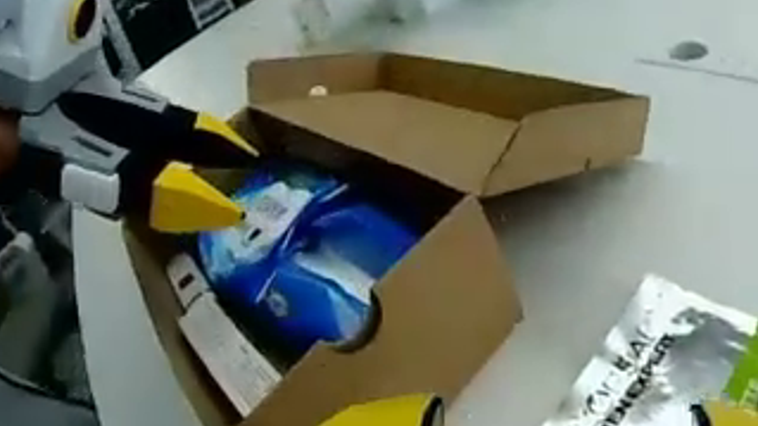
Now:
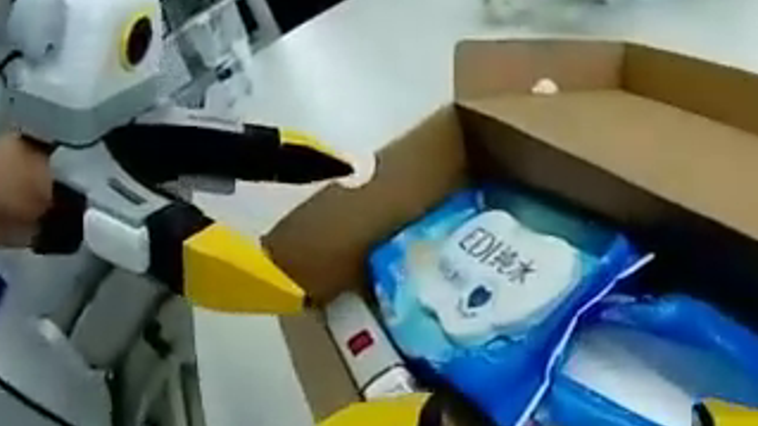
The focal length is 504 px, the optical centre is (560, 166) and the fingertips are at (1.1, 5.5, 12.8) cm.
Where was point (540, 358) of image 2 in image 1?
[275, 254]
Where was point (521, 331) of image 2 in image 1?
[271, 246]
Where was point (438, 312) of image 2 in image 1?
[232, 250]
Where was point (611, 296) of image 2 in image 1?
[316, 211]
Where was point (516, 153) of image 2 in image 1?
[283, 136]
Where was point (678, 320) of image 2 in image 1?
[346, 217]
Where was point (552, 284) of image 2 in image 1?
[293, 215]
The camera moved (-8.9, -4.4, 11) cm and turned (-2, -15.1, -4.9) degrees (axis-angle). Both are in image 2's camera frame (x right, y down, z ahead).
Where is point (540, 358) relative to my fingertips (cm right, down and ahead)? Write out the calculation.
Same point in image 1: (275, 254)
Lens distortion: large, but it mostly cancels out here
Without the rotation = (275, 254) rotated by (2, 15.1, 4.9) degrees = (427, 211)
Disparity in y = 211 - 358 = -147 px
Pixels from centre = 211 - 166 = 45 px
Depth = (focal length · move down - pixels from centre · move ahead) / disparity = (504 · (-4.4) - 45 · 11) / (-147) = (-2217.6 - 495) / (-147) = -2712.6 / (-147) = 18.5 cm
Right of the camera ≈ -0.8 cm
Down from the camera ≈ 7.4 cm
From the fingertips = (right, down, depth) - fingertips = (-0.8, 7.4, 18.5) - (1.1, 5.5, 12.8) = (-1.9, 1.9, 5.7) cm
Between the fingers? no
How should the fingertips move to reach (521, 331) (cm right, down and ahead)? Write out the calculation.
Same point in image 1: (271, 246)
Lens distortion: large, but it mostly cancels out here
Without the rotation = (271, 246) rotated by (2, 15.1, 4.9) degrees = (424, 204)
Disparity in y = 204 - 331 = -127 px
Pixels from centre = 204 - 166 = 38 px
Depth = (focal length · move down - pixels from centre · move ahead) / disparity = (504 · (-4.4) - 38 · 11) / (-127) = (-2217.6 - 418) / (-127) = -2635.6 / (-127) = 20.8 cm
Right of the camera ≈ -1.7 cm
Down from the camera ≈ 7.1 cm
From the fingertips = (right, down, depth) - fingertips = (-1.7, 7.1, 20.8) - (1.1, 5.5, 12.8) = (-2.8, 1.6, 8.0) cm
Between the fingers? no
